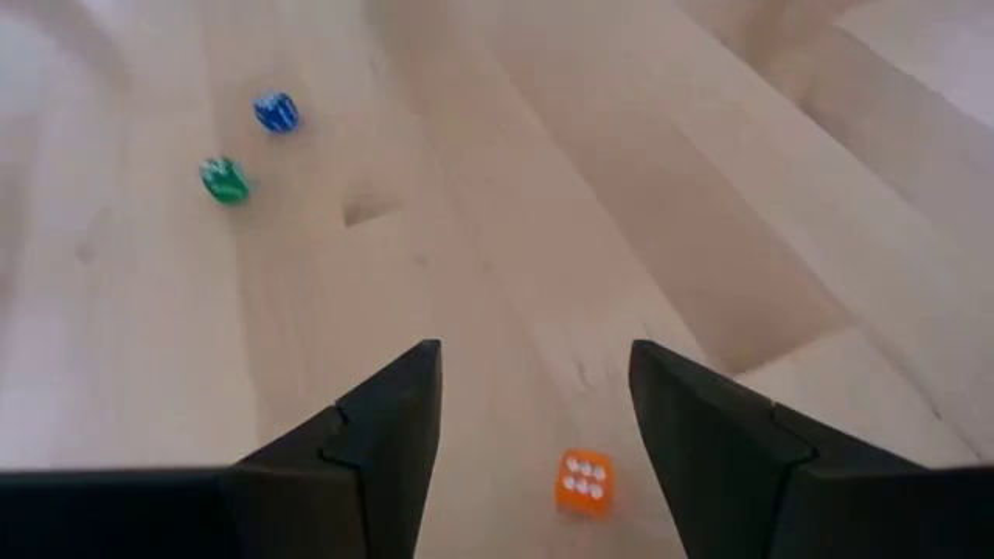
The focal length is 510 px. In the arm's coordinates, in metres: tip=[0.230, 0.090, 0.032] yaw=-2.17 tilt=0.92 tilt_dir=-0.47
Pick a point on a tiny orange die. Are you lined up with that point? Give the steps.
Tiny orange die: at (584, 480)
Spot straight below the gripper: (557, 424)
Error right in the picture ~ 0.007 m
Error up in the picture ~ -0.017 m
Picture right, in the arm's axes = (cos(yaw), sin(yaw)) = (cos(-2.17), sin(-2.17)) = (-0.564, -0.826)
Picture up, in the arm's axes = (-sin(yaw), cos(yaw)) = (0.826, -0.564)
Move = error right * picture right + error up * picture up = 0.007 * (-0.564, -0.826) + (-0.017) * (0.826, -0.564) = (-0.018, 0.004) m
New position = tip + move = (0.230, 0.090) + (-0.018, 0.004) = (0.212, 0.094) m
Length of the move = sqrt((-0.018)**2 + 0.004**2) = 0.018 m
Lined up (within 0.02 m)? 0.018 < 0.02, so yes
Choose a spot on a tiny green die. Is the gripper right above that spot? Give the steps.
Tiny green die: at (224, 180)
Spot straight below the gripper: (557, 424)
Error right in the picture ~ -0.134 m
Error up in the picture ~ 0.104 m
Picture right, in the arm's axes = (cos(yaw), sin(yaw)) = (cos(-2.17), sin(-2.17)) = (-0.564, -0.826)
Picture up, in the arm's axes = (-sin(yaw), cos(yaw)) = (0.826, -0.564)
Move = error right * picture right + error up * picture up = -0.134 * (-0.564, -0.826) + 0.104 * (0.826, -0.564) = (0.161, 0.052) m
New position = tip + move = (0.230, 0.090) + (0.161, 0.052) = (0.391, 0.142) m
Length of the move = sqrt(0.161**2 + 0.052**2) = 0.169 m
Lined up (within 0.02 m)? 0.169 >= 0.02, so no
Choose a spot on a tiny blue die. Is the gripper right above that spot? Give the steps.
Tiny blue die: at (277, 114)
Spot straight below the gripper: (557, 424)
Error right in the picture ~ -0.120 m
Error up in the picture ~ 0.144 m
Picture right, in the arm's axes = (cos(yaw), sin(yaw)) = (cos(-2.17), sin(-2.17)) = (-0.564, -0.826)
Picture up, in the arm's axes = (-sin(yaw), cos(yaw)) = (0.826, -0.564)
Move = error right * picture right + error up * picture up = -0.120 * (-0.564, -0.826) + 0.144 * (0.826, -0.564) = (0.187, 0.018) m
New position = tip + move = (0.230, 0.090) + (0.187, 0.018) = (0.417, 0.108) m
Length of the move = sqrt(0.187**2 + 0.018**2) = 0.188 m
Lined up (within 0.02 m)? 0.188 >= 0.02, so no
